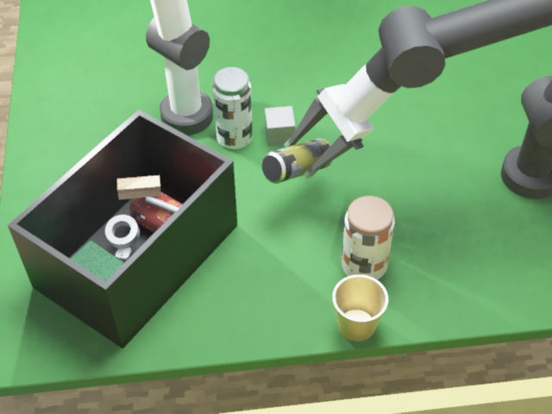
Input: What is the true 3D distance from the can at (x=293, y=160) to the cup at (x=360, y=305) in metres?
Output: 0.26
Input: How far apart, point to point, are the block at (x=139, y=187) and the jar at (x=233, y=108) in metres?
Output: 0.24
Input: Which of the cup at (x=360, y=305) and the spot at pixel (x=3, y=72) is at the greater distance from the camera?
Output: spot at pixel (x=3, y=72)
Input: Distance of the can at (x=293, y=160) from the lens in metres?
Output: 1.43
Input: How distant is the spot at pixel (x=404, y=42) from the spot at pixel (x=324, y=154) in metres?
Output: 0.26
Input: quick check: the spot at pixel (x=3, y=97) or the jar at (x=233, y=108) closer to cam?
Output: jar at (x=233, y=108)
